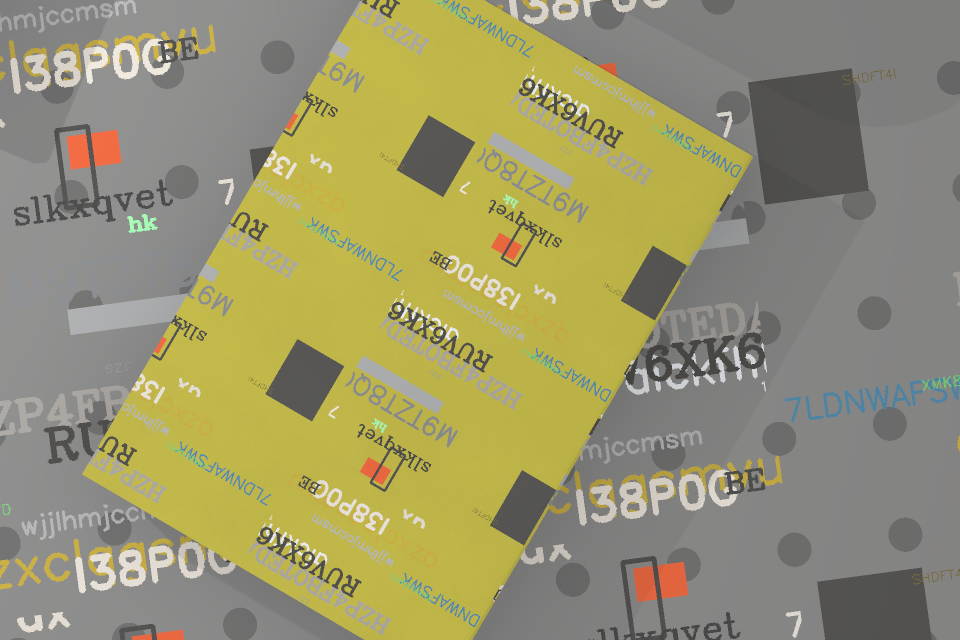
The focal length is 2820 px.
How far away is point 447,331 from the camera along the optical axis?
935 mm

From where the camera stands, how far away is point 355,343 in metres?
0.935

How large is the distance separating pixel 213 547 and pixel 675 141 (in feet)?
0.669

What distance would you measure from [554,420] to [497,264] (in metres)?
0.055

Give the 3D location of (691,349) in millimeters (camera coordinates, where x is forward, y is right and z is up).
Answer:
(955, 72, -10)

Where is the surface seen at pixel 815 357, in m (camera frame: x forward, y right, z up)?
(0.955, 0.114, -0.013)

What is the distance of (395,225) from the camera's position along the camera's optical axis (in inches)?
36.85

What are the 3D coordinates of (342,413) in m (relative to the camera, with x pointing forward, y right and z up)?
(0.934, -0.046, -0.031)

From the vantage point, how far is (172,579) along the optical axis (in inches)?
37.51

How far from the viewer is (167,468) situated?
0.933 metres

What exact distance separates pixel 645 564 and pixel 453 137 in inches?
6.22

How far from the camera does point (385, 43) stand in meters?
0.938

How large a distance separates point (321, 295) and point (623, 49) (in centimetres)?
13.4

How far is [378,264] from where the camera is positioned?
93.6 cm

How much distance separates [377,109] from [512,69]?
4.7 cm

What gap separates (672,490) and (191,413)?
16.4cm

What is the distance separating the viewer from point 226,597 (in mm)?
952

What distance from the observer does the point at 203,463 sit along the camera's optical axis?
93.3 cm
